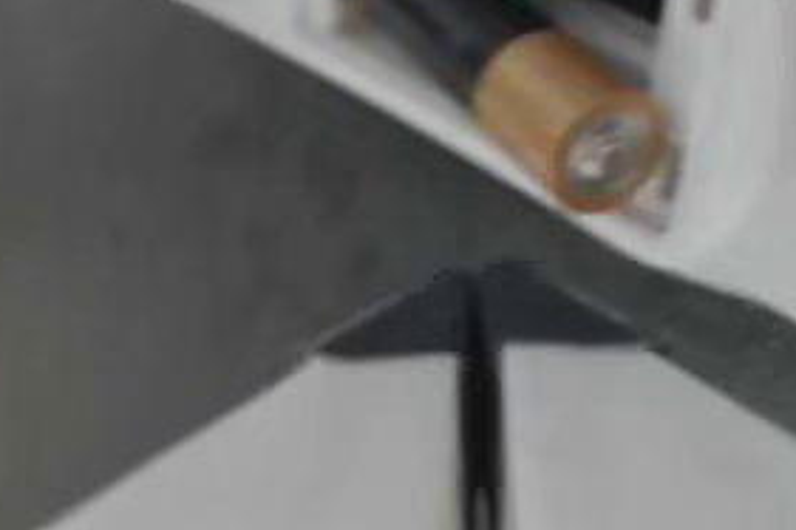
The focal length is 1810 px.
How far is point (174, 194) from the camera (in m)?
0.300
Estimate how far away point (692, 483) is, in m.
0.079
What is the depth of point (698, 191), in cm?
18.1
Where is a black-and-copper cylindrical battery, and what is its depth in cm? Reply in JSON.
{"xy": [590, 134], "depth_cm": 17.9}
